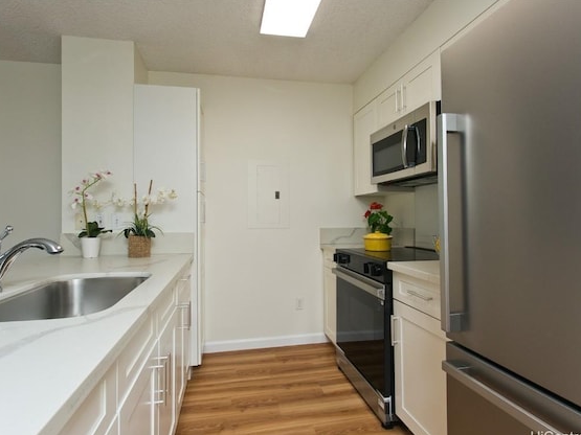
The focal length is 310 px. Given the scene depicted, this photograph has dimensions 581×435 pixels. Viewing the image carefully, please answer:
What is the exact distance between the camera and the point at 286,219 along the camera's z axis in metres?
2.84

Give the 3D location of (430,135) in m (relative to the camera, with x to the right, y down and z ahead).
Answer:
(0.76, -0.44, 1.70)

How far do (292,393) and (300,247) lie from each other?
4.01 feet

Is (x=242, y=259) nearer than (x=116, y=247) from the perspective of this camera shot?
No

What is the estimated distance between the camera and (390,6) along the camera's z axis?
6.16 feet

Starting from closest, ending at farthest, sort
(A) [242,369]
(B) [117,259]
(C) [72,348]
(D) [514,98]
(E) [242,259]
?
(C) [72,348] → (D) [514,98] → (B) [117,259] → (A) [242,369] → (E) [242,259]

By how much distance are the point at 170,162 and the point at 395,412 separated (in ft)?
6.86

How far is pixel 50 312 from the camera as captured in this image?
1.26m

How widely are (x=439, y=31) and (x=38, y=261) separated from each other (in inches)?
107

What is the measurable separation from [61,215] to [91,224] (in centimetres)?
50

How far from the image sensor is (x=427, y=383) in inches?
53.9

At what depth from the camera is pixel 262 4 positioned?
1.83 m

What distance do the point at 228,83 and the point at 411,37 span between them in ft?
4.96

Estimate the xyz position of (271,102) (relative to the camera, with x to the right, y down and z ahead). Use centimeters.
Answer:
(-18, -104, 282)

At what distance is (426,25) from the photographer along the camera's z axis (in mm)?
1892

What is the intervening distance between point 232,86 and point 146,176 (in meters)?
1.16

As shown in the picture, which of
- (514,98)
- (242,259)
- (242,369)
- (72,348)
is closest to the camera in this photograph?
(72,348)

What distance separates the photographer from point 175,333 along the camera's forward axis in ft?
4.94

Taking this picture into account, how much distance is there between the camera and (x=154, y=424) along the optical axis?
1039 mm

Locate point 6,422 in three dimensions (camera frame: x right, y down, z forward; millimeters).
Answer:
(-345, 250, 364)

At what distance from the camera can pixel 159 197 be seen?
6.82 feet

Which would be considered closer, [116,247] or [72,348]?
[72,348]

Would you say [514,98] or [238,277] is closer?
[514,98]
